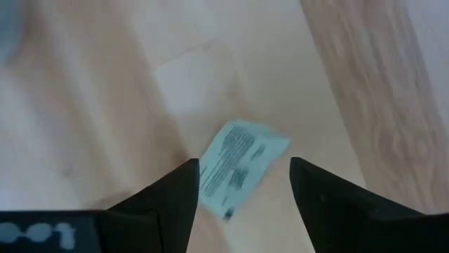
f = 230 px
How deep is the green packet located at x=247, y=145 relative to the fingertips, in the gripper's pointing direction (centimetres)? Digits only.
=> 1.6
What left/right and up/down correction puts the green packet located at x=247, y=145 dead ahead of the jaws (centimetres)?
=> 0.1 to the right and 0.5 up
